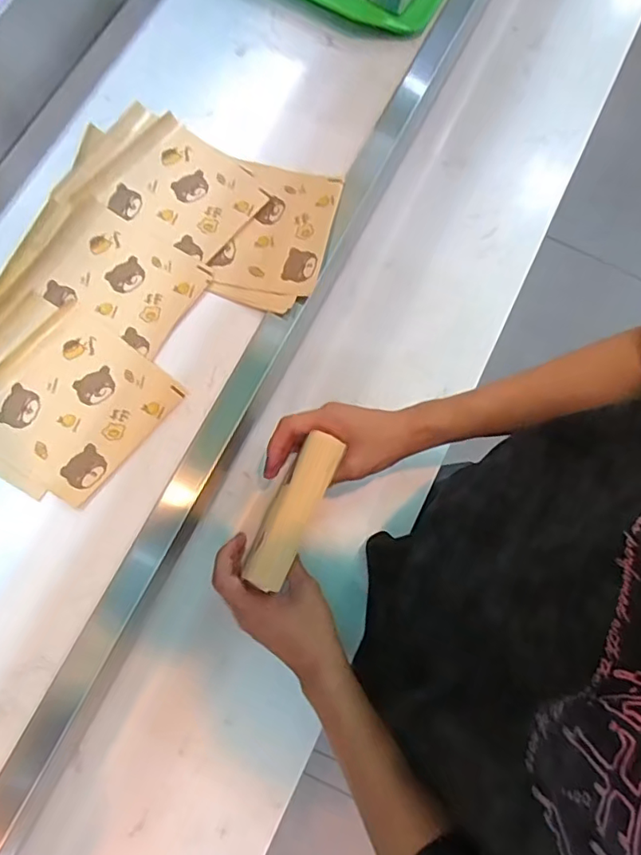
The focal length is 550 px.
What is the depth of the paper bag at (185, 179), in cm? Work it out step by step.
Opposite edges: (120, 151), (234, 236)
True size ≈ 14.0 cm
Apparent size = √((234 - 120)² + (236 - 151)²) = 142 px
Distance from the camera = focal length × true size / apparent size = 550 × 14.0 / 142 = 54.2 cm
